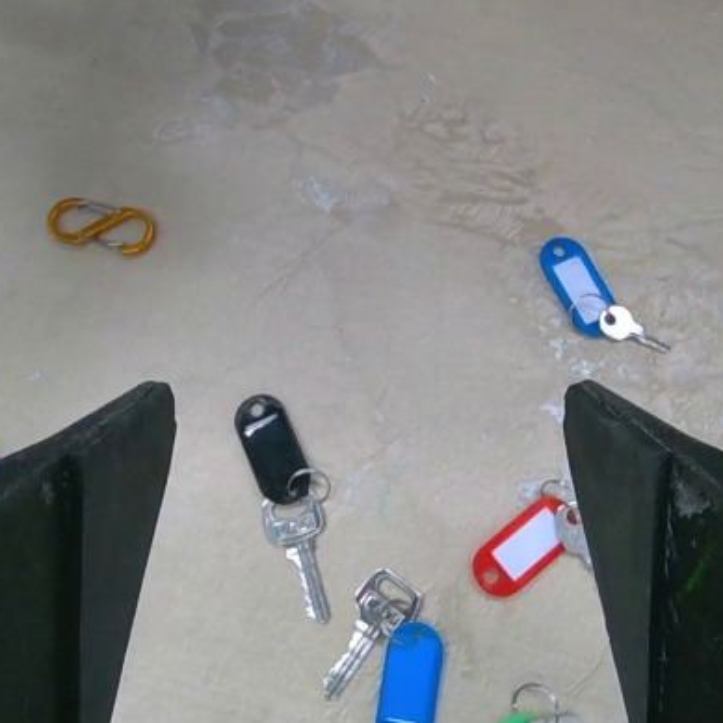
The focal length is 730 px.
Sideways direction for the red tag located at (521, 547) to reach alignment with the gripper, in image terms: left.
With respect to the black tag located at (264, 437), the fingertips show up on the right side of the frame.
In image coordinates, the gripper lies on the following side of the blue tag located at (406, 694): left.
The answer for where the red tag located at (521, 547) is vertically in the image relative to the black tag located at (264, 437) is down.
